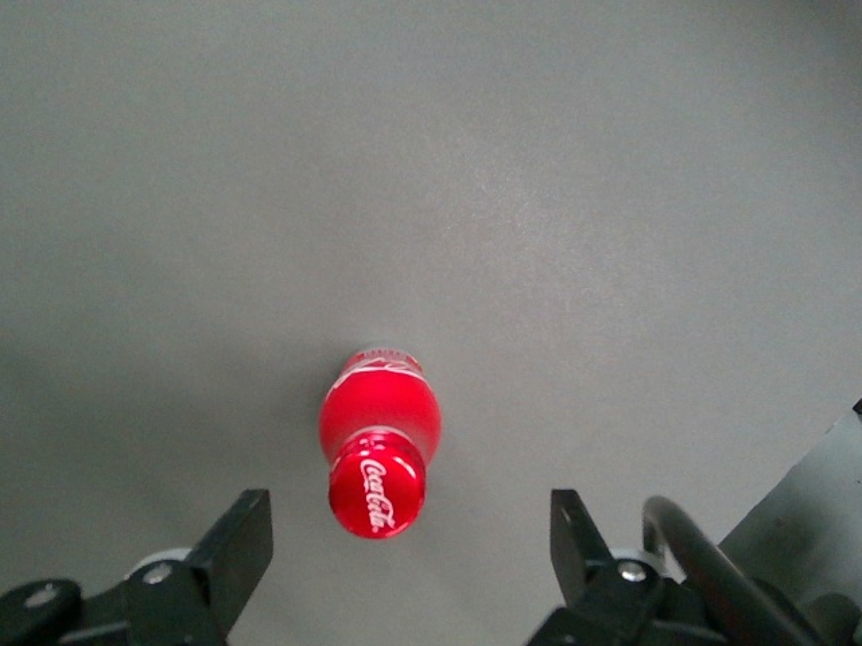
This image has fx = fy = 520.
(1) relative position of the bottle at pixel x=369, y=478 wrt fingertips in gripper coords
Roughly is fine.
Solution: 1 centimeter to the left, 2 centimeters up, 2 centimeters back
